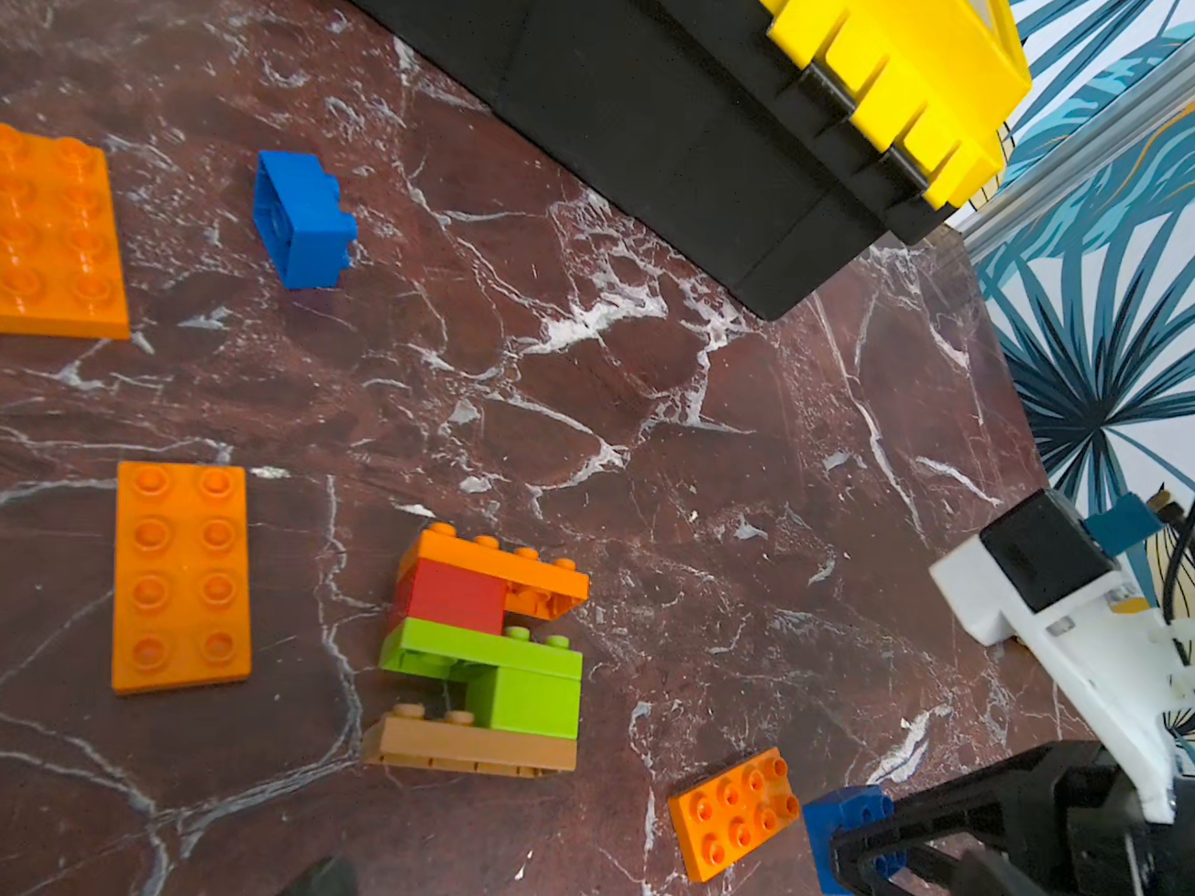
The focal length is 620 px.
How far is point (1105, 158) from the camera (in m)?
0.666
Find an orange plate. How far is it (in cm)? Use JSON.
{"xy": [743, 805], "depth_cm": 27.2}
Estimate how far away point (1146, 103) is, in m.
0.626
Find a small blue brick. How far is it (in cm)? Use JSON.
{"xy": [303, 225], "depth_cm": 21.9}
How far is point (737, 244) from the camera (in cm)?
37.8
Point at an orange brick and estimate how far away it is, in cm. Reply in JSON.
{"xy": [181, 599], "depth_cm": 18.2}
